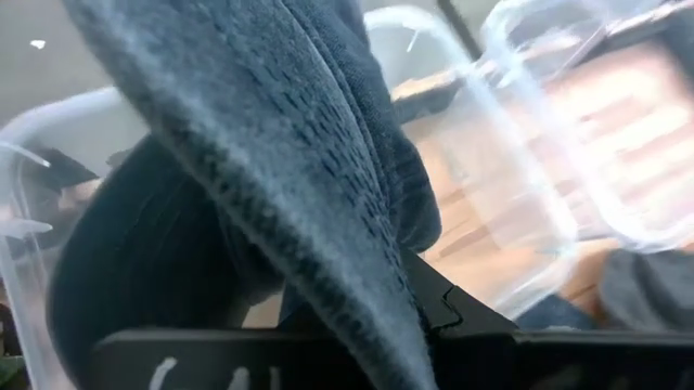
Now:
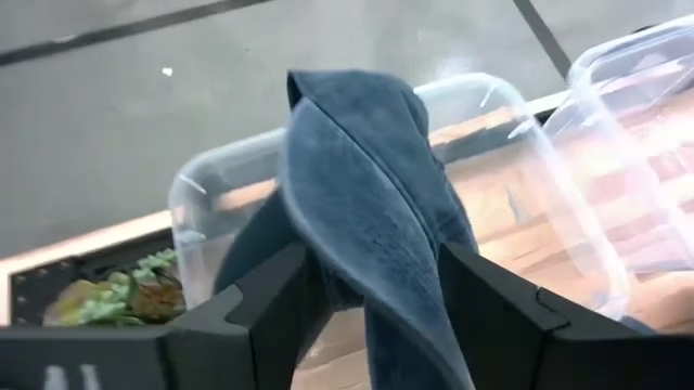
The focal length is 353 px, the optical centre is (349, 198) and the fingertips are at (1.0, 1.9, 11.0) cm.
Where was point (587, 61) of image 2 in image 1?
[501, 16]
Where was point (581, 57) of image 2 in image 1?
[494, 12]
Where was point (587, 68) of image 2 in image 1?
[502, 25]
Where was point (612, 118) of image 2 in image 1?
[534, 83]
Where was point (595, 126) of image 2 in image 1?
[515, 90]
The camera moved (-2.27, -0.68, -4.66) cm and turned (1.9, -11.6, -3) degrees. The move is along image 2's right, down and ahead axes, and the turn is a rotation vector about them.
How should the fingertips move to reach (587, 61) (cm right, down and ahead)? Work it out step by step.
Same point in image 1: (501, 16)
Lens distortion: small
Without the rotation = (501, 16) rotated by (-1.9, 11.6, 3) degrees = (602, 21)
Disparity in y = 21 - 61 = -40 px
Pixels from centre = 21 - 198 = -177 px
Depth = (focal length * move down - pixels from centre * move ahead) / disparity = (353 * (-0.68) - (-177) * (-4.66)) / (-40) = (-240.04 - 824.82) / (-40) = -1064.86 / (-40) = 26.6 cm
Right of the camera: about 18.3 cm
Down from the camera: about -10.5 cm
From the fingertips = (right, down, depth) - fingertips = (18.3, -10.5, 26.6) - (1.0, 1.9, 11.0) = (17.3, -12.4, 15.6) cm
Is that point where the fingertips would close? no
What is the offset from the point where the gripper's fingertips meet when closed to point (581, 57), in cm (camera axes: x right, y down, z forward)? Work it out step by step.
Same point in image 1: (494, 12)
Lens distortion: small
Without the rotation = (494, 12) rotated by (-1.9, 11.6, 3) degrees = (594, 17)
Disparity in y = 17 - 57 = -40 px
Pixels from centre = 17 - 198 = -181 px
Depth = (focal length * move down - pixels from centre * move ahead) / disparity = (353 * (-0.68) - (-181) * (-4.66)) / (-40) = (-240.04 - 843.46) / (-40) = -1083.5 / (-40) = 27.1 cm
Right of the camera: about 18.2 cm
Down from the camera: about -10.9 cm
From the fingertips = (right, down, depth) - fingertips = (18.2, -10.9, 27.1) - (1.0, 1.9, 11.0) = (17.2, -12.8, 16.1) cm
Is that point where the fingertips would close? no
